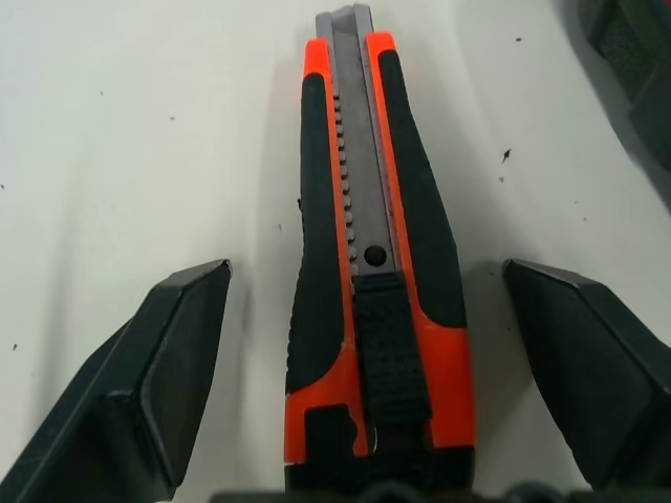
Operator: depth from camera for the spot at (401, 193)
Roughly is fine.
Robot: Around 9 centimeters.
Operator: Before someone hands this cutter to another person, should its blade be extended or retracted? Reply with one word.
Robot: Retracted
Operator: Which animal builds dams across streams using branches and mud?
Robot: The beaver
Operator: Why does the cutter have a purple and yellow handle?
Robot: It's actually orange and black.
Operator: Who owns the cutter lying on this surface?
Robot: I can't tell from the photo who owns it.
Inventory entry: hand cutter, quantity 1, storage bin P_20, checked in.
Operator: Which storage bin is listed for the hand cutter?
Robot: The hand cutter is listed in storage bin P_20.
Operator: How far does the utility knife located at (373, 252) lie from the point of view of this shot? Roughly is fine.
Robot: Around 9 centimeters.
